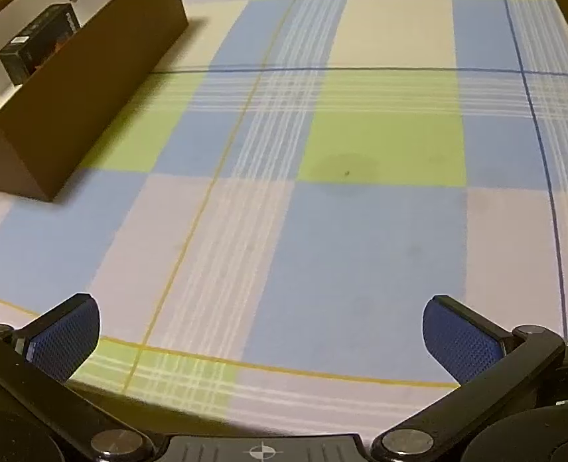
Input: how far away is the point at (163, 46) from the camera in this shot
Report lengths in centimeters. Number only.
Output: 59.8
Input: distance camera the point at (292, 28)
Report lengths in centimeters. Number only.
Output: 59.2
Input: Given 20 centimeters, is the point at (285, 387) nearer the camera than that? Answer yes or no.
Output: no
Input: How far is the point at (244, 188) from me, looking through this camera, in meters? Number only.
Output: 0.435
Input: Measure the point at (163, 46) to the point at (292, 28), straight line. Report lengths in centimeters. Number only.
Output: 16.9
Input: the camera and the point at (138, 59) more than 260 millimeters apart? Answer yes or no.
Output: yes
